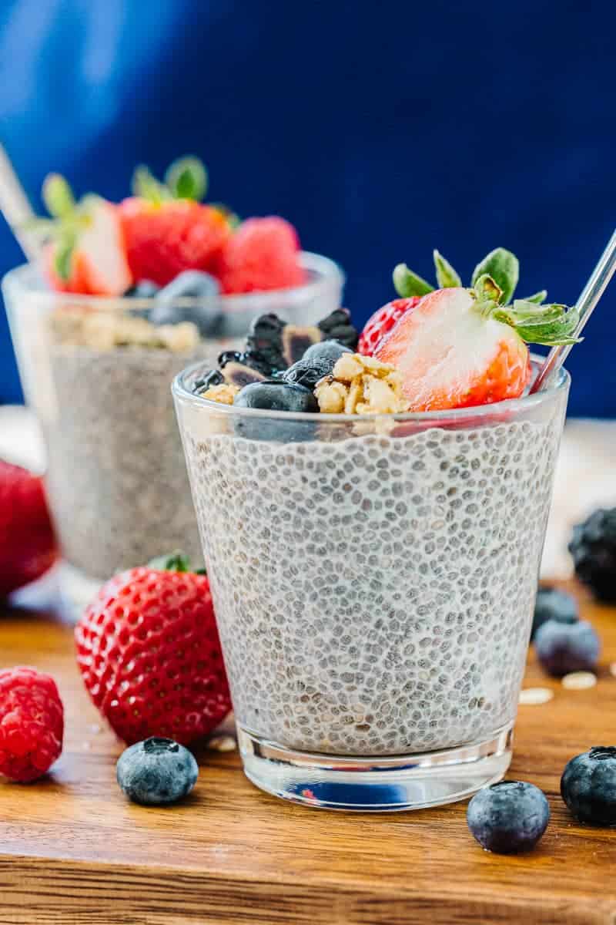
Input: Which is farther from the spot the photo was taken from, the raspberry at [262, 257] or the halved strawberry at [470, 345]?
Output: the raspberry
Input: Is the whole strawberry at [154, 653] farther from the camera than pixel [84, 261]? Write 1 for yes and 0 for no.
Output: 0
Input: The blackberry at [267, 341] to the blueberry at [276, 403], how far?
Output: ~44 mm
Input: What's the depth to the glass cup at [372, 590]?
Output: ~392 mm
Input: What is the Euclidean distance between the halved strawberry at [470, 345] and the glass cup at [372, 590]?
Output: ~52 mm
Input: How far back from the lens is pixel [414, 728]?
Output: ~405 mm
